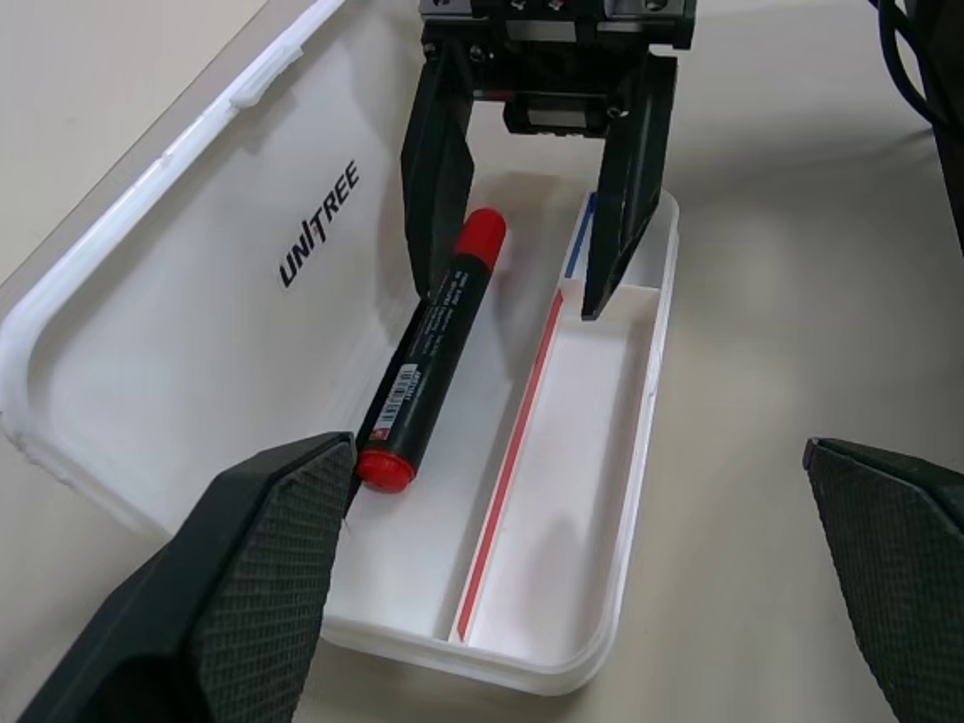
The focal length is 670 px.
The red-capped black marker seen at (x=395, y=447) measures 16 millimeters across.
From the lens, the red-capped black marker seen at (x=395, y=447) is about 193 millimeters away.
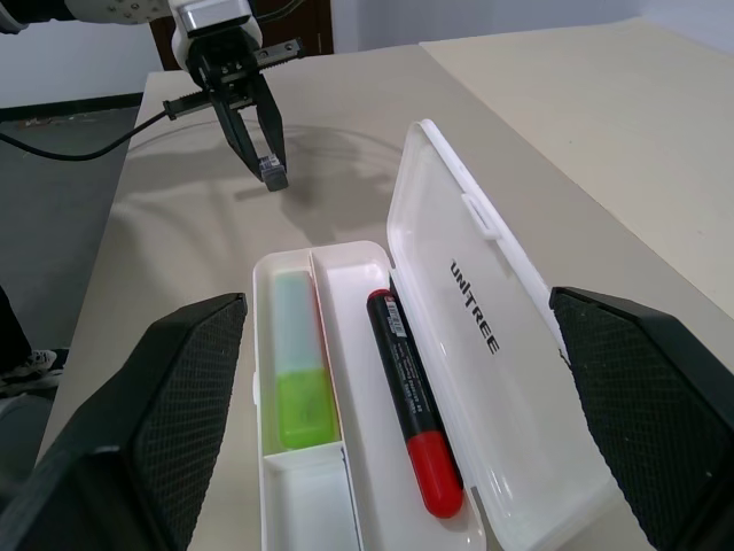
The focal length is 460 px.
The pale green marker seen at (x=306, y=408) measures 27 millimeters across.
From the lens, the pale green marker seen at (x=306, y=408) is about 215 millimeters away.
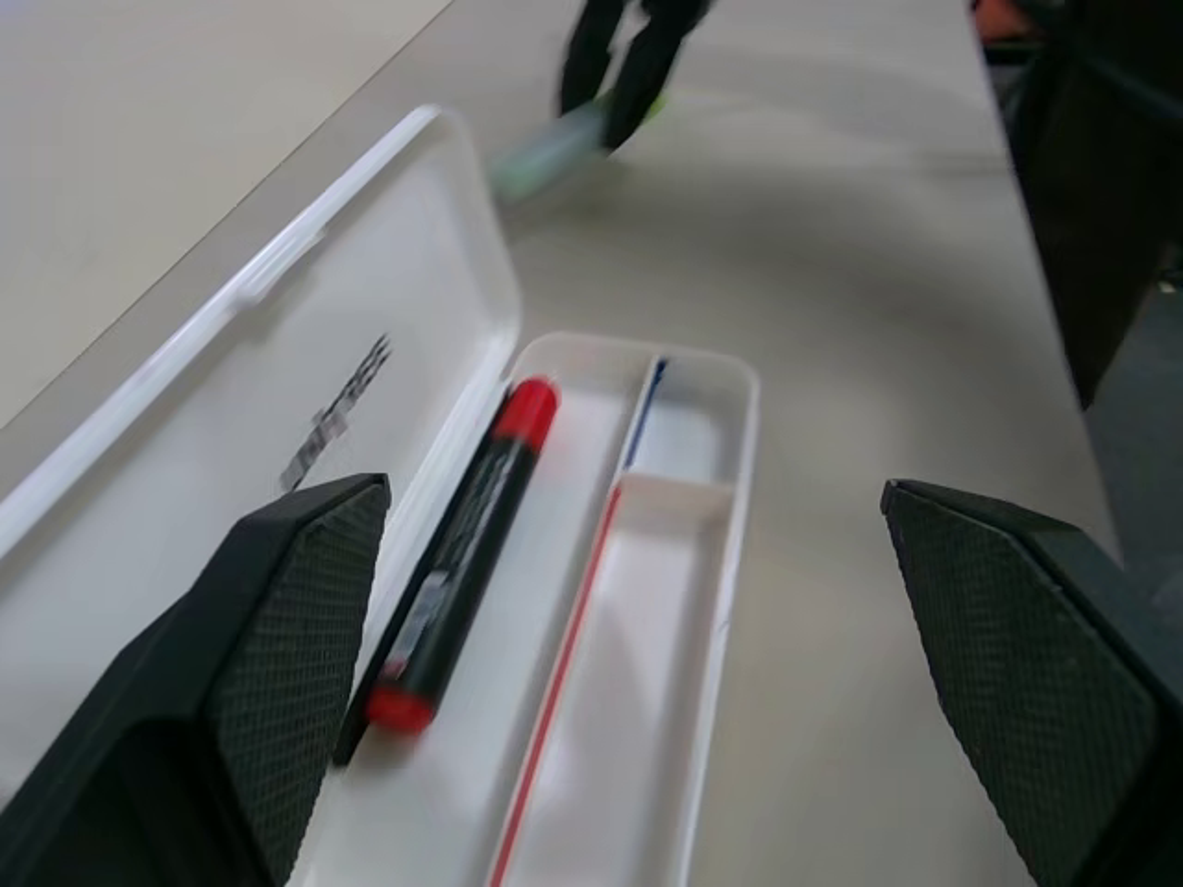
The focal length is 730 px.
From the lens, the red-capped black marker seen at (x=453, y=571) is about 196 millimeters away.
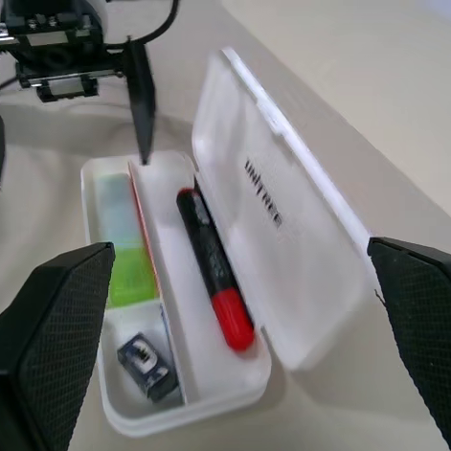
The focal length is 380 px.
From the lens, the red-capped black marker seen at (x=236, y=323) is about 206 millimeters away.
